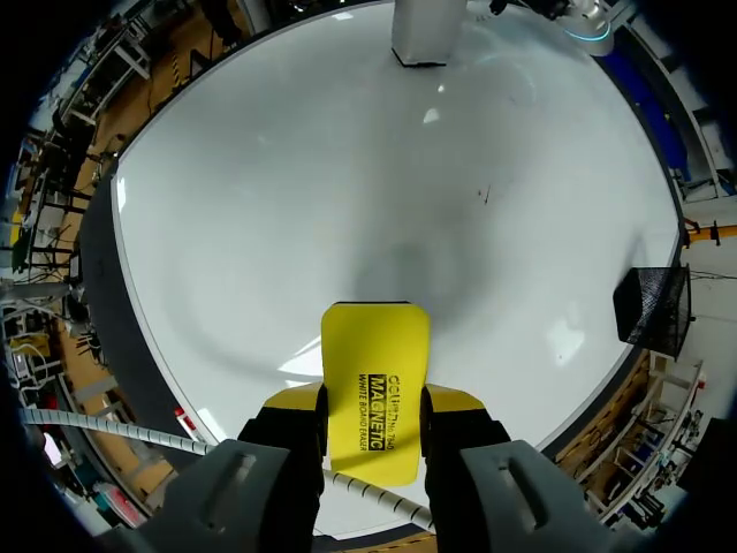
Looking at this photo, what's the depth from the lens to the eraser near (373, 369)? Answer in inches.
Around 4.2 in.
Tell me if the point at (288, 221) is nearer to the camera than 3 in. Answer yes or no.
No.
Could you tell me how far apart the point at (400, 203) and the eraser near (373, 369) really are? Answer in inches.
Around 4.5 in.
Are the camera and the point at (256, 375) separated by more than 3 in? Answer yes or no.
Yes.
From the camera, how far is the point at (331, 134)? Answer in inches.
Around 6.5 in.
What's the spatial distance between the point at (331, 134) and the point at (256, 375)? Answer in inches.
Around 7.9 in.
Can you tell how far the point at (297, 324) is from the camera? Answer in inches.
Around 6.6 in.
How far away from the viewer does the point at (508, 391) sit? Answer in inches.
Around 6.8 in.
